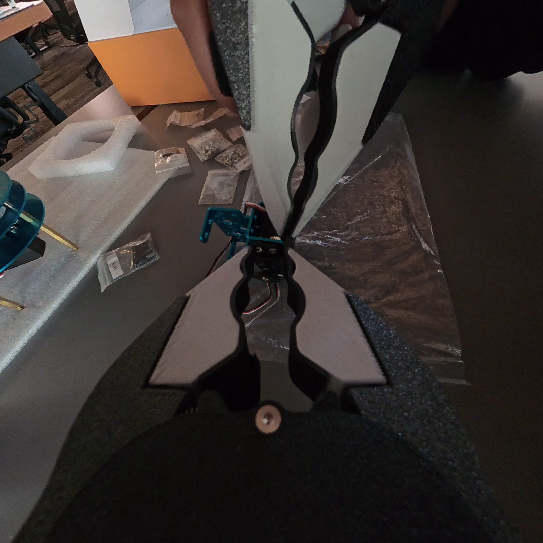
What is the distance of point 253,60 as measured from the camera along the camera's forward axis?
0.289 ft

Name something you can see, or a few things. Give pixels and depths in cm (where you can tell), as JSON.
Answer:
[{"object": "crumpled clear plastic bag", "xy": [382, 249]}, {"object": "white foam sheet", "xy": [73, 229], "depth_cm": 25.9}, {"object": "black servo motor", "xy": [265, 263], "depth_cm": 15.9}, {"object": "blue metal bracket", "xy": [227, 224], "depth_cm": 16.9}]

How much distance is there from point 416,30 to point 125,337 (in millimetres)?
256

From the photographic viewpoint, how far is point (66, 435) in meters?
0.160

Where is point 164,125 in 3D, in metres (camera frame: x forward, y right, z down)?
(0.353, -0.166, -0.227)

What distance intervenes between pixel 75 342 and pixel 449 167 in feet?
1.251

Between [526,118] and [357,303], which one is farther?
[526,118]

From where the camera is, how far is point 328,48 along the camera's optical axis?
10.1 cm

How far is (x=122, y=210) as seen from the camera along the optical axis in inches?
10.36

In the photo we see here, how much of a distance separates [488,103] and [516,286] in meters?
0.240

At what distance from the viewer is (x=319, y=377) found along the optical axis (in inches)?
2.67

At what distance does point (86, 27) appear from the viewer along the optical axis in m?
0.319

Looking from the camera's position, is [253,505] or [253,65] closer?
[253,505]

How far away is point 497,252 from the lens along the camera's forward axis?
0.577 ft

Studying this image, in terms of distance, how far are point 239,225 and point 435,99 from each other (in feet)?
1.014

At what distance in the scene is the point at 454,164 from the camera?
226mm

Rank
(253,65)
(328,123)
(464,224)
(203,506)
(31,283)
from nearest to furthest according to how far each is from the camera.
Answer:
(203,506), (253,65), (328,123), (464,224), (31,283)

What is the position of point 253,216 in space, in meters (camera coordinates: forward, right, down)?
(0.154, -0.012, -0.037)
